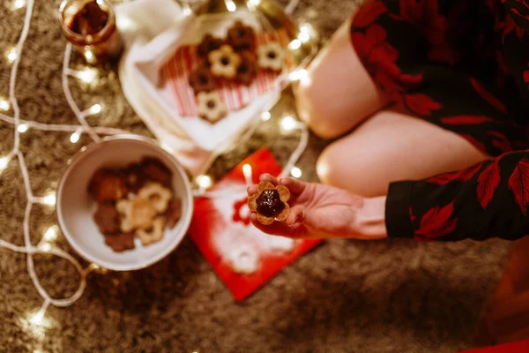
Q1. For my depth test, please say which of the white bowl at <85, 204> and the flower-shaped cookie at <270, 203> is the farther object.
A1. the white bowl

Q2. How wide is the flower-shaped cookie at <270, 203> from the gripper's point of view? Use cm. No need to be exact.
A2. 5 centimetres

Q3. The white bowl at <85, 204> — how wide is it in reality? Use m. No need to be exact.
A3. 0.19 metres

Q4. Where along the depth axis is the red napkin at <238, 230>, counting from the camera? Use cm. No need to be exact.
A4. 102 centimetres

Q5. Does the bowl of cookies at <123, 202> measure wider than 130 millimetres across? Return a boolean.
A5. true

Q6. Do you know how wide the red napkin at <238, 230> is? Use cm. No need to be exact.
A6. 18 centimetres

